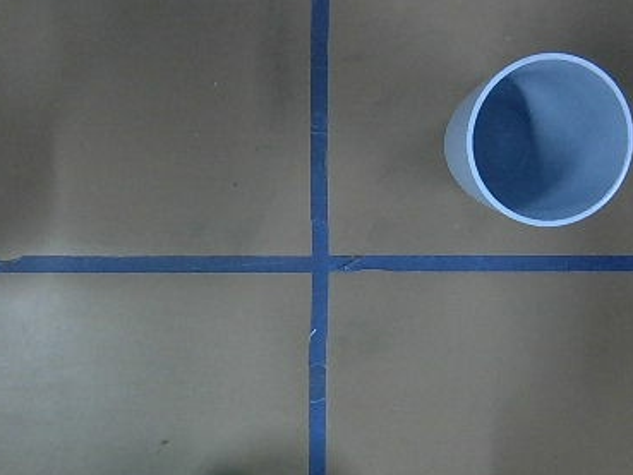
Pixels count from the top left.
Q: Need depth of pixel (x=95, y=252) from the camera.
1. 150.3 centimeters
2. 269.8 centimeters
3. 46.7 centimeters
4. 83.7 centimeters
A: 3
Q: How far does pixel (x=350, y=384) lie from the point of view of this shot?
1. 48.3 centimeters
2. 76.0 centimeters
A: 1
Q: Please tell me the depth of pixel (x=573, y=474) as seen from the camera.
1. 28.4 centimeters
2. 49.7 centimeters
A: 2
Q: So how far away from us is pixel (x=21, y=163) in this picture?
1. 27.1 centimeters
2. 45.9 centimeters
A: 2
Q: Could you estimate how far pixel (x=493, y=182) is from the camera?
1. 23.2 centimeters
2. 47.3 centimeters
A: 2
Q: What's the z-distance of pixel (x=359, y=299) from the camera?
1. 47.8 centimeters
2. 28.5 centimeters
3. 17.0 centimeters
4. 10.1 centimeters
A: 1
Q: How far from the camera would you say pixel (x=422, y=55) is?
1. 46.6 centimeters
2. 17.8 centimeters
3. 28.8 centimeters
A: 1
